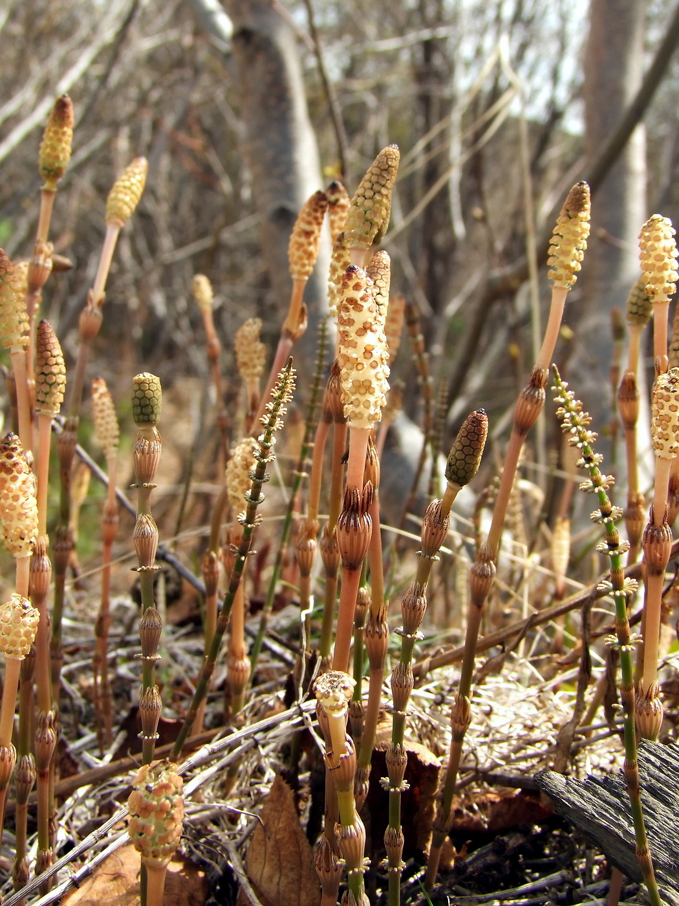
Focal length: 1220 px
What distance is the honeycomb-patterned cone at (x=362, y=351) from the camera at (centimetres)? 23.4 cm.
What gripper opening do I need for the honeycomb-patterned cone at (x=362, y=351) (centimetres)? 0.9 cm.
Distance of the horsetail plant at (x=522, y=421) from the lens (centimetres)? 28.6 cm.
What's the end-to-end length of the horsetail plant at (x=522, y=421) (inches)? 6.6 in.
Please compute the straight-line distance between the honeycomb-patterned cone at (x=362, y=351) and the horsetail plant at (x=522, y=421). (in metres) 0.066 m.
